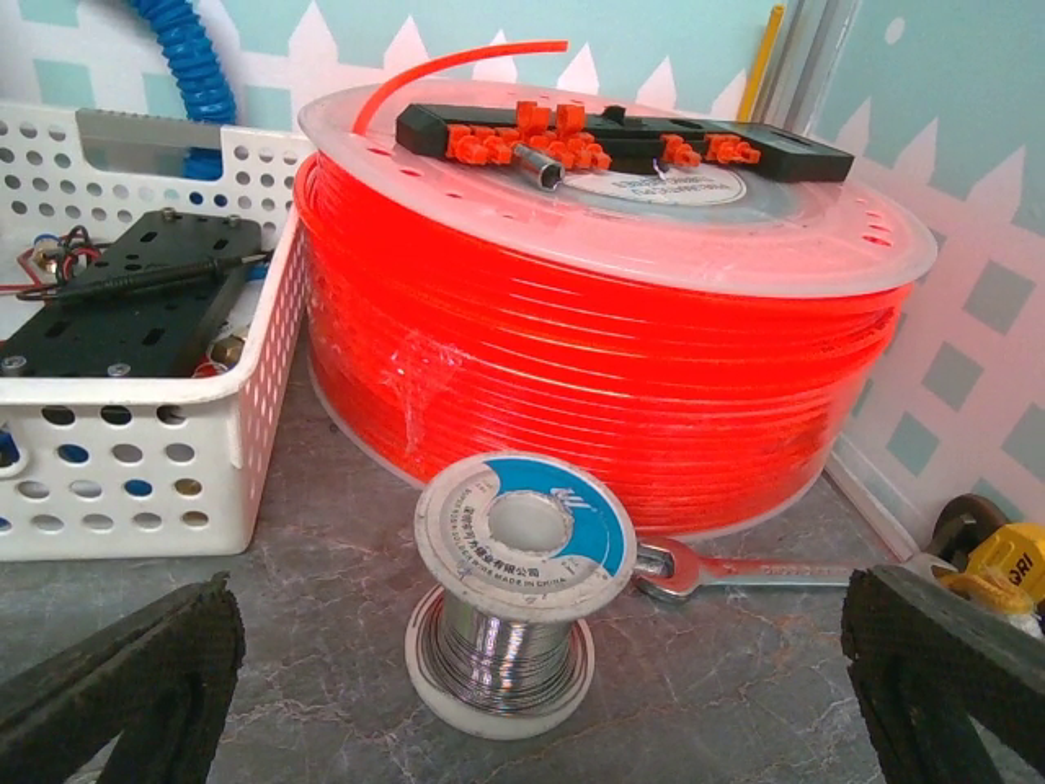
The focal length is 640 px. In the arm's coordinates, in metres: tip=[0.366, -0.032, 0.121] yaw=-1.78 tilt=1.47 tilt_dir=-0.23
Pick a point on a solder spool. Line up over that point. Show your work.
Solder spool: pixel (521, 605)
Going straight down, the gripper lands: below the image
Error right in the image ≈ 0.007 m
Error up in the image ≈ 0.043 m
Image right, in the arm's axes = (cos(yaw), sin(yaw)) = (cos(-1.78), sin(-1.78)) = (-0.208, -0.978)
Image up, in the arm's axes = (-sin(yaw), cos(yaw)) = (0.978, -0.208)
Move = error right × image right + error up × image up = 0.007 × (-0.208, -0.978) + 0.043 × (0.978, -0.208) = (0.041, -0.016) m
Target = tip + move = (0.366, -0.032) + (0.041, -0.016) = (0.407, -0.048) m
Distance to move = √(0.041² + (-0.016)²) = 0.044 m
Lined up before the move (within 0.02 m)? 0.044 ≥ 0.02, so no
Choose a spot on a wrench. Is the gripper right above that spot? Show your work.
Wrench: pixel (737, 569)
Going straight down, the gripper lands: below the image
Error right in the image ≈ 0.102 m
Error up in the image ≈ 0.115 m
Image right, in the arm's axes = (cos(yaw), sin(yaw)) = (cos(-1.78), sin(-1.78)) = (-0.208, -0.978)
Image up, in the arm's axes = (-sin(yaw), cos(yaw)) = (0.978, -0.208)
Move = error right × image right + error up × image up = 0.102 × (-0.208, -0.978) + 0.115 × (0.978, -0.208) = (0.091, -0.124) m
Target = tip + move = (0.366, -0.032) + (0.091, -0.124) = (0.457, -0.156) m
Distance to move = √(0.091² + (-0.124)²) = 0.154 m
Lined up (within 0.02 m)? 0.154 ≥ 0.02, so no
